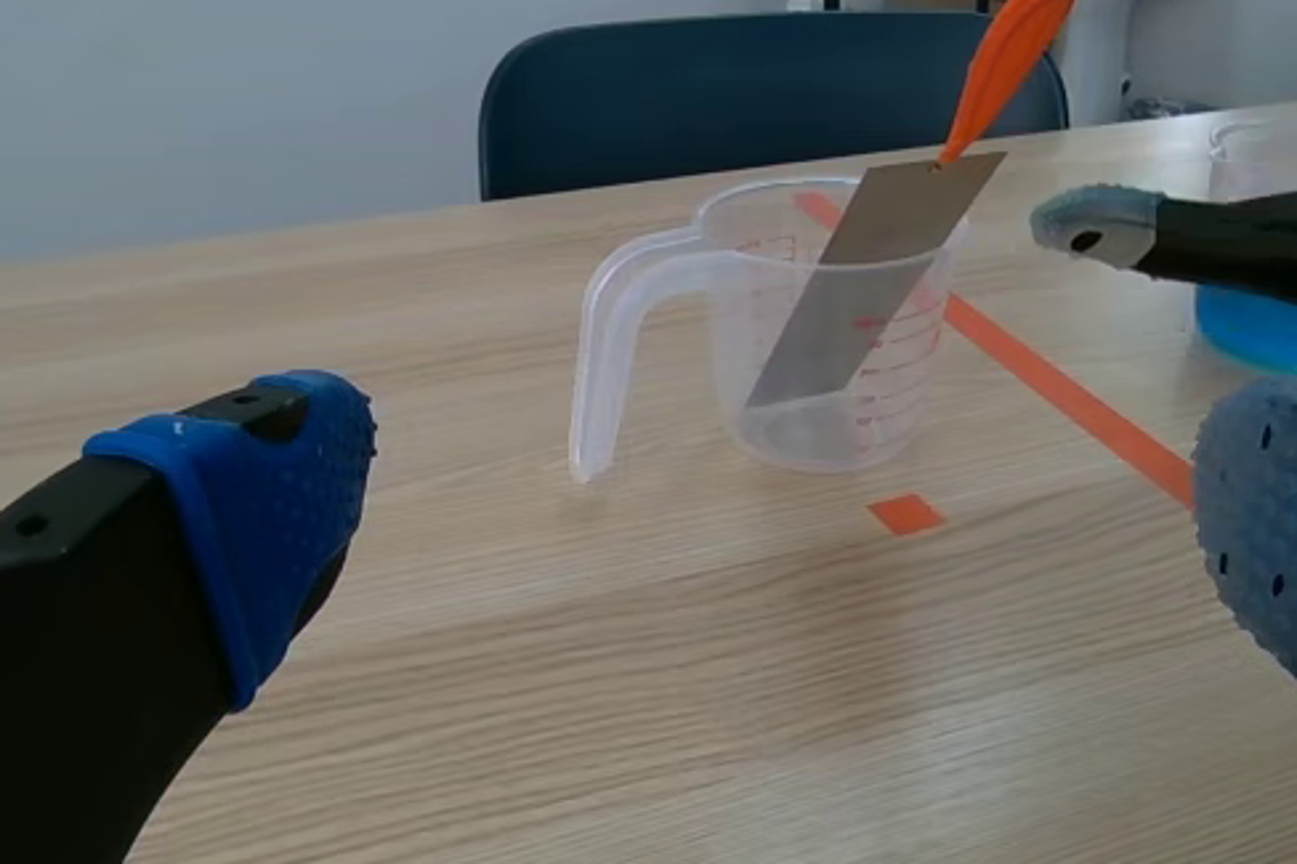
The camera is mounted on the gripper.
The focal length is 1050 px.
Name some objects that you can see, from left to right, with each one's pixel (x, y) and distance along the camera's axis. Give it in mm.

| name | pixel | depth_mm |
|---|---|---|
| dark blue chair | [607, 105] | 753 |
| clear plastic measuring cup | [753, 251] | 403 |

